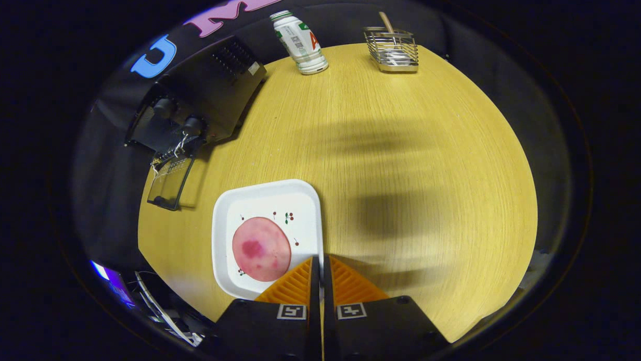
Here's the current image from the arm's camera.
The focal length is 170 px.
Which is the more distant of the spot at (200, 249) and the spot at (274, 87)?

the spot at (274, 87)

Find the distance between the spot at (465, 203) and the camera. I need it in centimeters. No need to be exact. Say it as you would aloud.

thirteen centimetres

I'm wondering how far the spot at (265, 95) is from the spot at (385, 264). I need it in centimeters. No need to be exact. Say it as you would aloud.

thirty-eight centimetres

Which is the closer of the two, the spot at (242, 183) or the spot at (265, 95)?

the spot at (242, 183)

